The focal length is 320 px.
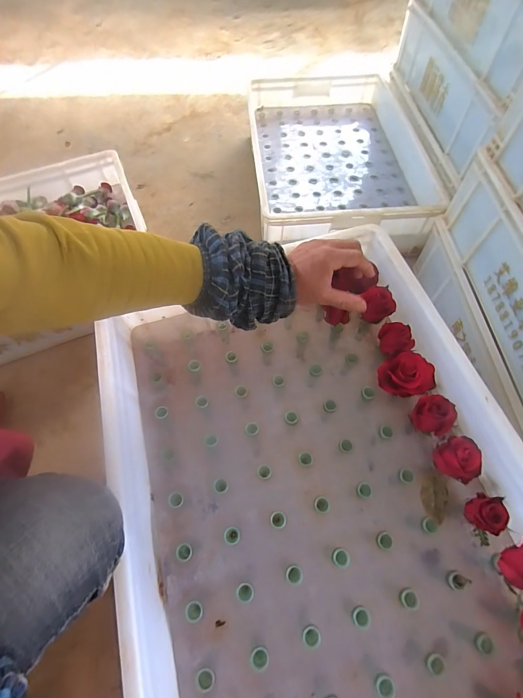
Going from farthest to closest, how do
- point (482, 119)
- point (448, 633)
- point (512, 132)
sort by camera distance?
point (482, 119) → point (512, 132) → point (448, 633)

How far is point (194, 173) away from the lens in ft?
3.491

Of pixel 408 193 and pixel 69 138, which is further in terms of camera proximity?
pixel 69 138

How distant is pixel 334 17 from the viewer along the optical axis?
1.527 m

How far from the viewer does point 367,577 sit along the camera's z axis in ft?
1.393

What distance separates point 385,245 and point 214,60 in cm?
149.9

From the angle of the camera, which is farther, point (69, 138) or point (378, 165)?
point (69, 138)

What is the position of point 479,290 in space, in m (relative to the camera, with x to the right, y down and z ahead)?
(0.409, -0.110, 0.607)

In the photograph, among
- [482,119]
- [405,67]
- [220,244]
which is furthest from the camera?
[405,67]

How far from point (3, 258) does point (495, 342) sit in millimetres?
702

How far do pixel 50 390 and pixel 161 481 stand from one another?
0.448 meters

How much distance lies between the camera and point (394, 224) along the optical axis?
2.550ft

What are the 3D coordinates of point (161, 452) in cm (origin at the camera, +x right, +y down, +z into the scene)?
(-13.1, 13.5, 42.5)

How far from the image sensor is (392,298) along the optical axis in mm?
475

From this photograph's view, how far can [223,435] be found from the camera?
48.3 centimetres

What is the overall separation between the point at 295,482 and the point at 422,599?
20.7 cm

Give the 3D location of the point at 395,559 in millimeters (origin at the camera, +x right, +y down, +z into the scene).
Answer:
(178, 280, 431)

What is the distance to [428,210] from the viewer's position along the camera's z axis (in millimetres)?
744

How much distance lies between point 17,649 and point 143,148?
4.191 feet

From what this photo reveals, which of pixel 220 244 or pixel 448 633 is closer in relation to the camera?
pixel 220 244

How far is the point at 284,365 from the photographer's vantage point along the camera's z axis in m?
0.544

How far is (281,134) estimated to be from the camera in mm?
1007

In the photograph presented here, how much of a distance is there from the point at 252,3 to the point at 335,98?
1129mm
